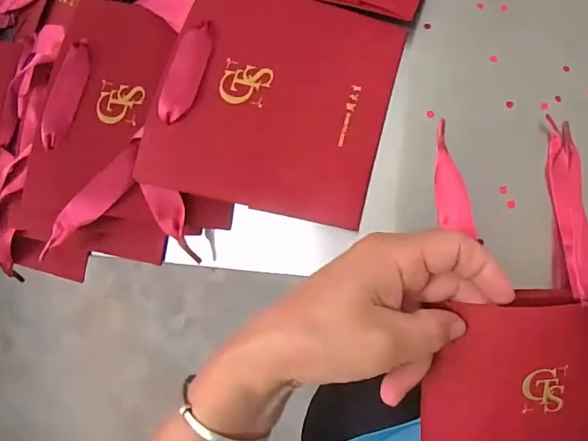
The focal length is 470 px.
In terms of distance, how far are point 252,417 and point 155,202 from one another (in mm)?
139

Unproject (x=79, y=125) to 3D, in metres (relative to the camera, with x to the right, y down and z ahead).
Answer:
(-0.140, -0.064, 0.273)

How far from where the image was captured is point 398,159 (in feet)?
0.950

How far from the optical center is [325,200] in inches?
10.96

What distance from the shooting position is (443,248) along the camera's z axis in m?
0.218

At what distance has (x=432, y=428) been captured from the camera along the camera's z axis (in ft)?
0.823

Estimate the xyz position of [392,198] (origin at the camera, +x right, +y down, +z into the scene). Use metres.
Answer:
(0.060, -0.014, 0.287)

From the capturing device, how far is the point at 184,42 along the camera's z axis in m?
0.269

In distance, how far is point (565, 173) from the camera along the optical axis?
25.3 cm

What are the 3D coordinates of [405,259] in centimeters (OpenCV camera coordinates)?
(5.2, 1.8, 21.5)

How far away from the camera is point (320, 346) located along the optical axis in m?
0.207

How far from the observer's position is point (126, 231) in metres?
0.296

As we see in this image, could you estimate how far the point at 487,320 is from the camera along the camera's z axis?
0.233m
